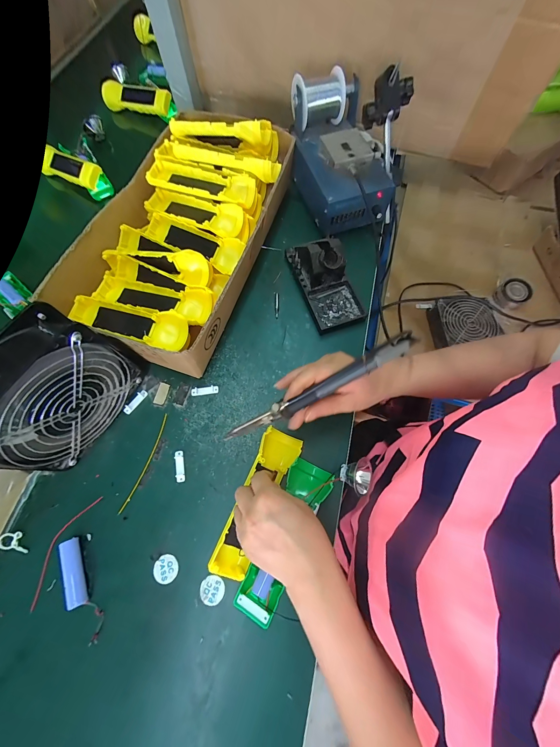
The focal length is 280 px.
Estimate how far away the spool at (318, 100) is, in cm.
43.6
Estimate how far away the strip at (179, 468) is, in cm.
35.2
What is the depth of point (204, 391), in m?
0.381
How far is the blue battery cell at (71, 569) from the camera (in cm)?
30.4
